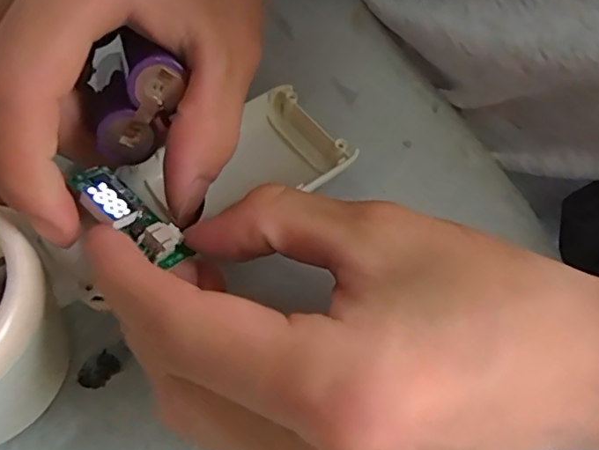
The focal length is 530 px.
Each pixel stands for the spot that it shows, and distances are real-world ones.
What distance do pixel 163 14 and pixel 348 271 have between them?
0.085m

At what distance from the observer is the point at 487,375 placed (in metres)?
0.106

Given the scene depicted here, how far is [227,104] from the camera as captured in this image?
151 mm

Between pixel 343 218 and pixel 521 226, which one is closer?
pixel 343 218

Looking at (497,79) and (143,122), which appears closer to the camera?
(143,122)

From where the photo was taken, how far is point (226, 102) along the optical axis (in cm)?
15.1

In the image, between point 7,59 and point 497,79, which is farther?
point 497,79

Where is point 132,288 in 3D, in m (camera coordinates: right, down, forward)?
(-0.036, 0.014, 0.113)

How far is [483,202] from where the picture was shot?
0.208m

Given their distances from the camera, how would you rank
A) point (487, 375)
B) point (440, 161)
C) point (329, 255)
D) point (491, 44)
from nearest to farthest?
point (487, 375) < point (329, 255) < point (491, 44) < point (440, 161)

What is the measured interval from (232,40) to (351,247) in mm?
73

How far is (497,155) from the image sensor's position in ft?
0.714

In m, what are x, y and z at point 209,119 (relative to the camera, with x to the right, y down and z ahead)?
(-0.026, -0.030, 0.149)

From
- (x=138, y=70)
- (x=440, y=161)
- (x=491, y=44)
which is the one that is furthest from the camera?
(x=440, y=161)

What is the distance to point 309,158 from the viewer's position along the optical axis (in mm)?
204

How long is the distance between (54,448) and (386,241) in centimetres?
11.3

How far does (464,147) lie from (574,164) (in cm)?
4.0

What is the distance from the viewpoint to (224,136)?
0.151m

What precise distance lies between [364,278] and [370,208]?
21mm

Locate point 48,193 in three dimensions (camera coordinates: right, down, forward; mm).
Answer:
(-57, -7, 119)

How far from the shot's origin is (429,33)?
211 mm

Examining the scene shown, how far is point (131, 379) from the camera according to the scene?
163 millimetres

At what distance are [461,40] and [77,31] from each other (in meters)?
0.138
